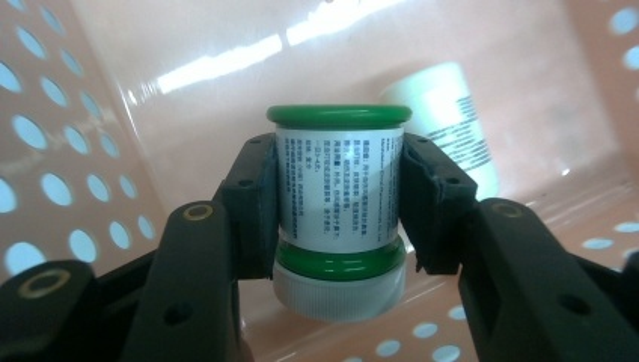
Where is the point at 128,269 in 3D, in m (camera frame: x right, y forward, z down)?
(-0.040, 0.068, 0.018)

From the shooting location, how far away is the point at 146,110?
0.430ft

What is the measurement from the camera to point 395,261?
3.56 inches

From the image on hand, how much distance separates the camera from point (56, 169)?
0.083 metres

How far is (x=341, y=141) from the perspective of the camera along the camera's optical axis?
0.271 ft

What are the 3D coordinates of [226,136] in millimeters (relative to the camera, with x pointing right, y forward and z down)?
(-38, 134, -18)

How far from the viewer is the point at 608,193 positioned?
14.7 cm

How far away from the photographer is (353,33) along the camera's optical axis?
0.138 m

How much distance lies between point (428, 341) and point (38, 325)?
0.359ft

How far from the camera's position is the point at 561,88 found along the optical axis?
0.146m

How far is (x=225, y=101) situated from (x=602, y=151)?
16.9 centimetres

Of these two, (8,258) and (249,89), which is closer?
(8,258)

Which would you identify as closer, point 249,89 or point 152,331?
point 152,331

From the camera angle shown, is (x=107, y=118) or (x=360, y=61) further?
(x=360, y=61)

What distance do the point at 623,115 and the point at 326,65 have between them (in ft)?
0.424

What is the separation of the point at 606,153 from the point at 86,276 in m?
0.196

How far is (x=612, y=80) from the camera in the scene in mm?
138

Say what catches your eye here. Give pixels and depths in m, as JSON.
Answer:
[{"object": "green-capped bottle", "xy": [338, 193], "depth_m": 0.086}]
